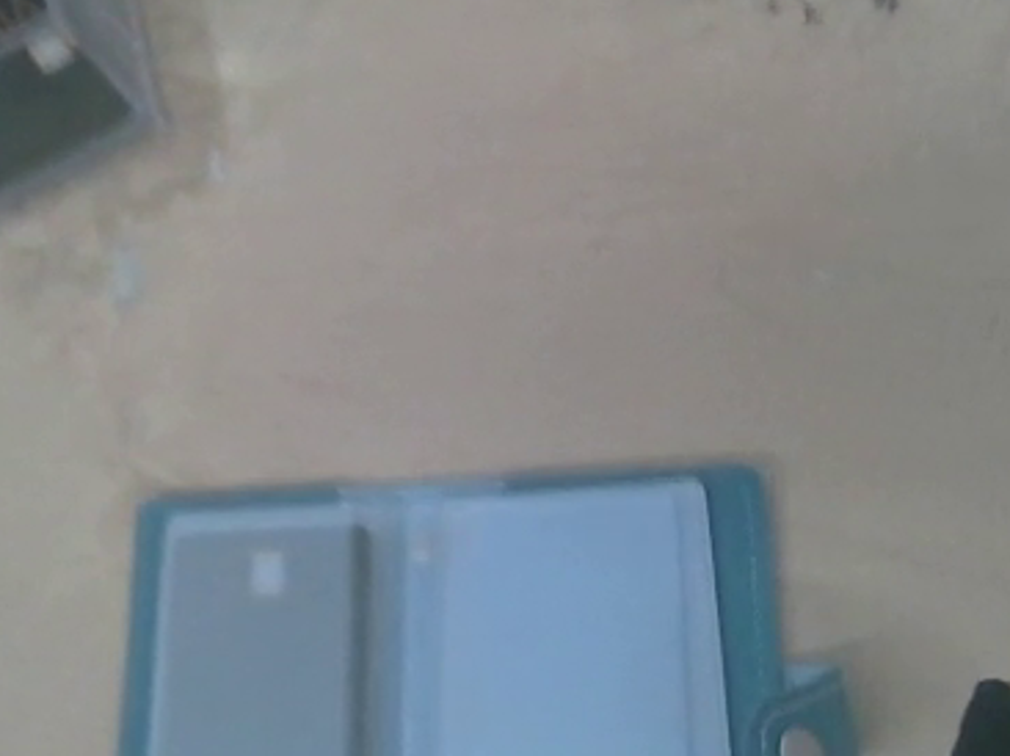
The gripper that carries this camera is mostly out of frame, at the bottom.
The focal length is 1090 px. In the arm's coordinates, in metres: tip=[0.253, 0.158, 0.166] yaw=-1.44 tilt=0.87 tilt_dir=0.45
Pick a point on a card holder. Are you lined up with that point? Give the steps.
Card holder: at (495, 727)
Spot straight below the gripper: (704, 729)
Gap right in the picture: about -0.044 m
Gap up in the picture: about 0.001 m
Picture right, in the arm's axes = (cos(yaw), sin(yaw)) = (cos(-1.44), sin(-1.44)) = (0.130, -0.991)
Picture up, in the arm's axes = (-sin(yaw), cos(yaw)) = (0.991, 0.130)
Move = gap right * picture right + gap up * picture up = -0.044 * (0.130, -0.991) + 0.001 * (0.991, 0.130) = (-0.005, 0.044) m
New position = tip + move = (0.253, 0.158) + (-0.005, 0.044) = (0.248, 0.202) m
Length of the move = sqrt((-0.005)^2 + 0.044^2) = 0.044 m
Lined up (within 0.02 m)? 0.044 >= 0.02, so no
